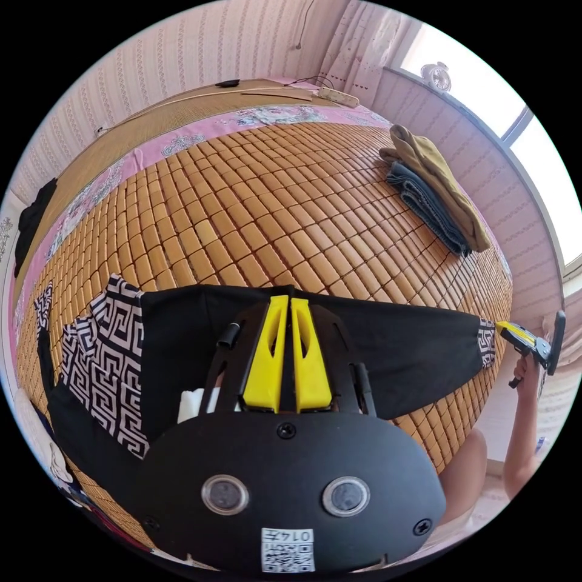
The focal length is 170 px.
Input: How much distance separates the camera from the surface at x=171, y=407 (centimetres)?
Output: 12.7 cm
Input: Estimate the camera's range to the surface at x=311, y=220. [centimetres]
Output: 21.4 cm
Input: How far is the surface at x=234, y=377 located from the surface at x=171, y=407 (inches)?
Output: 5.6 in
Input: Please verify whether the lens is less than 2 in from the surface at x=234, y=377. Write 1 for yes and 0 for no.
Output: 0
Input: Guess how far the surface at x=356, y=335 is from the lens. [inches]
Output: 7.1 in
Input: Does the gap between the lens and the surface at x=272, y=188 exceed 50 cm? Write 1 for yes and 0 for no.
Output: 0
